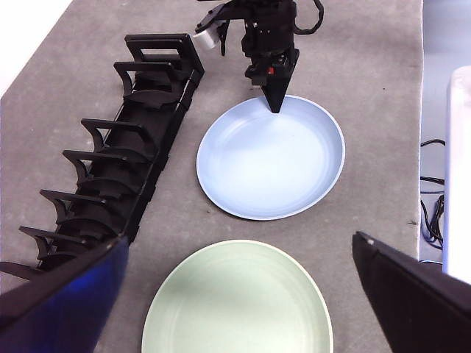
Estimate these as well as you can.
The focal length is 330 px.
Relative to the blue plate @ (268, 157), is the black plate rack @ (125, 146) on the left or the right in the image?
A: left
B: right
A
For the green plate @ (235, 302), the stationary target, which direction must the black plate rack @ (125, 146) be moved horizontally in the image?
A: left
B: right
B
Is the blue plate @ (268, 157) narrow enough to grasp if the fingers open to 10 cm?
A: No
B: Yes
A
